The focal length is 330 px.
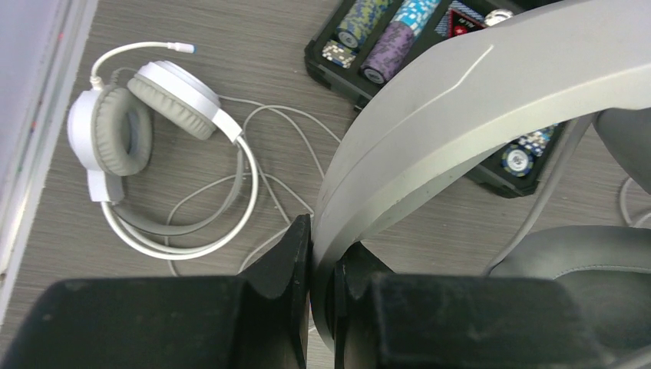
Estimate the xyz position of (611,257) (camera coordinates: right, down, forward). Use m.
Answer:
(0.141, 0.035, 0.162)

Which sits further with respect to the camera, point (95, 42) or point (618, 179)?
point (618, 179)

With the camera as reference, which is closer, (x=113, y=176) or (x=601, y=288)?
(x=601, y=288)

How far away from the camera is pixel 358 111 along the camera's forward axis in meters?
0.410

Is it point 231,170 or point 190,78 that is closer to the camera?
point 190,78

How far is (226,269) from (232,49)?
29.3cm

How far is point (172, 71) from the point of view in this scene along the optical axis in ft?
1.151

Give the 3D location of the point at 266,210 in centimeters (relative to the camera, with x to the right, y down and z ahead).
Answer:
(-7.6, 3.0, 42.8)

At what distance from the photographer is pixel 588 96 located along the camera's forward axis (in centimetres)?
6.2

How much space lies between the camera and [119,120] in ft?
1.128

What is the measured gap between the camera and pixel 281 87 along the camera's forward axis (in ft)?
1.476

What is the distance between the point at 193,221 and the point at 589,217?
0.538 meters

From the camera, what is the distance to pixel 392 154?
82mm

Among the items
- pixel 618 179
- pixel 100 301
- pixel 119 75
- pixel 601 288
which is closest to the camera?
pixel 100 301

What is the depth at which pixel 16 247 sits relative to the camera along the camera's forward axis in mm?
409

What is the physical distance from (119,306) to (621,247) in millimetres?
215

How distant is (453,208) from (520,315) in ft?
1.447

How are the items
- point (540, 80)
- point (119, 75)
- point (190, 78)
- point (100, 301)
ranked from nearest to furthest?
point (100, 301), point (540, 80), point (190, 78), point (119, 75)

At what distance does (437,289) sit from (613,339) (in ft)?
0.533

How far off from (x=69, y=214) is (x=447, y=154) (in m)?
0.486

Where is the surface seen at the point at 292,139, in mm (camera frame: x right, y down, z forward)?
(-44, -63, 442)

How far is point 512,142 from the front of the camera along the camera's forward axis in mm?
413

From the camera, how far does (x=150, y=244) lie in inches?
15.57
